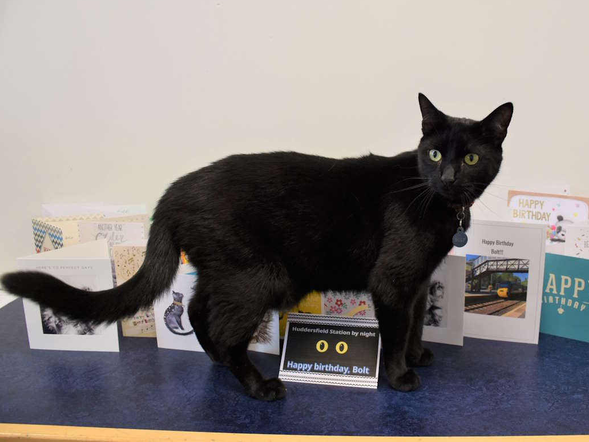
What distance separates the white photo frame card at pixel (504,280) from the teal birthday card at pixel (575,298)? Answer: Just about 99 mm.
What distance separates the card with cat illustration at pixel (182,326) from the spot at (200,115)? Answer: Just about 354 mm.
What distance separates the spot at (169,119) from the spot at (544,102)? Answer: Just about 607 mm.
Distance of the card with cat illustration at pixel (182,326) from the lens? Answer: I'd say 774 mm.
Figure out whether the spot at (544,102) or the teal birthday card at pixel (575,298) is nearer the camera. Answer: The teal birthday card at pixel (575,298) is closest.
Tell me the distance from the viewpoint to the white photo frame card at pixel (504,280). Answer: It's about 810 mm away.
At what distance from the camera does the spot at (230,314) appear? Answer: Close to 645 mm.
